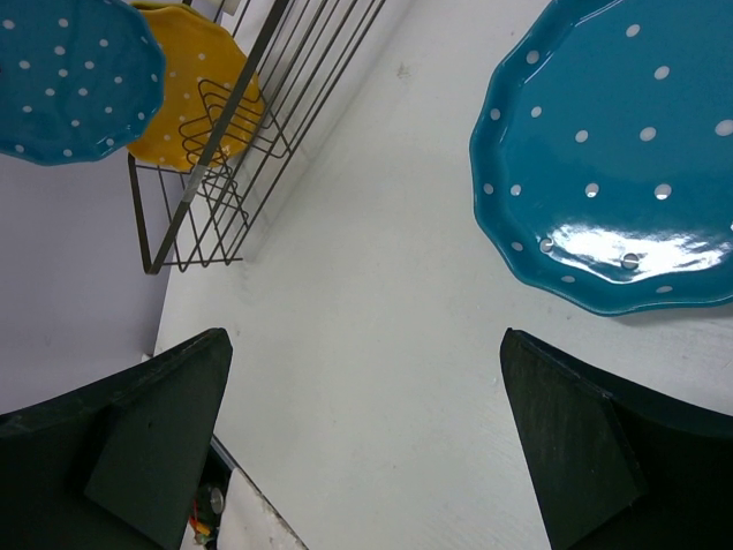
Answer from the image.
the flat teal plate near column 620, row 160 camera depth (inches): 9.7
measured depth of the spot at column 110, row 190 (inches): 28.5
the spot at column 334, row 289 observed depth (inches): 16.9
